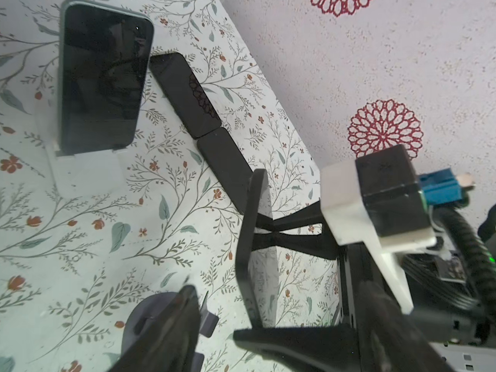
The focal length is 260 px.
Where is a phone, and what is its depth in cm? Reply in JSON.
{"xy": [106, 35], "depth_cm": 22.4}
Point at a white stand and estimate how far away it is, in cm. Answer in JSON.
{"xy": [85, 174], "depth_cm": 30.4}
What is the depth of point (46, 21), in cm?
34.2
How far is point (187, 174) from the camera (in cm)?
40.4
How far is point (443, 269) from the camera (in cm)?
16.9
